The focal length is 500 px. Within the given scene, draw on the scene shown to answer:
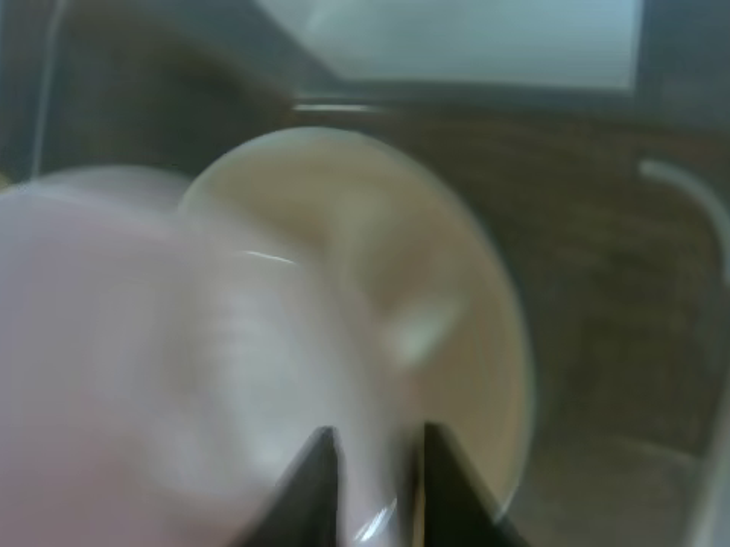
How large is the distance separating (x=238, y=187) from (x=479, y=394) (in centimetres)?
8.8

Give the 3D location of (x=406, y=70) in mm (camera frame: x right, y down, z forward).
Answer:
(15, -71, 171)

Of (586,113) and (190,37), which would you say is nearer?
(586,113)

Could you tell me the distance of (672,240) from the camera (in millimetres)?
134

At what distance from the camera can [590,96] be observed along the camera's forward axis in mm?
144

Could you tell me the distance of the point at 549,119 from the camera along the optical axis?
0.149 m

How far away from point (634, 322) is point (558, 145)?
56 mm

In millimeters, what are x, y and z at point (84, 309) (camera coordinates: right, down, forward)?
(-76, 10, 134)

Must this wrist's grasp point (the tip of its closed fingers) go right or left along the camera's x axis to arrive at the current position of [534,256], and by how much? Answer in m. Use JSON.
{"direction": "right", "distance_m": 0.052}

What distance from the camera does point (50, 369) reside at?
13.3 centimetres

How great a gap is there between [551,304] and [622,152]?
0.048m

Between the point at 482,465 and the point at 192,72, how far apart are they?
200 millimetres

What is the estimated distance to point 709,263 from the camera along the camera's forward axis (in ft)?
0.425

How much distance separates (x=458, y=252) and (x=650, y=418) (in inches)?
2.77

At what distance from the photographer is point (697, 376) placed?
131 millimetres

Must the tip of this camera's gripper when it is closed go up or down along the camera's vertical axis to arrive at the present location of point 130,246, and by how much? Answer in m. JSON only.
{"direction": "up", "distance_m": 0.042}

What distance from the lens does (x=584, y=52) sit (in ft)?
0.474

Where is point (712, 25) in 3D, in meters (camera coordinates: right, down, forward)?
(0.094, -0.067, 0.130)

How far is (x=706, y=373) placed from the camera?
0.426 feet

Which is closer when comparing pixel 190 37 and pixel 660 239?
pixel 660 239

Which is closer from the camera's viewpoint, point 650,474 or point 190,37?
point 650,474

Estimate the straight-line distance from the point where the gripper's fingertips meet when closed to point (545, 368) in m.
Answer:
0.077

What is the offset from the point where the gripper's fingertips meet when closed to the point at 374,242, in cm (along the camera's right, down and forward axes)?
(0.2, -4.3, 4.6)

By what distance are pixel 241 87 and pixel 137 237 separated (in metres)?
0.099

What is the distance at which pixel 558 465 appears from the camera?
0.147 meters
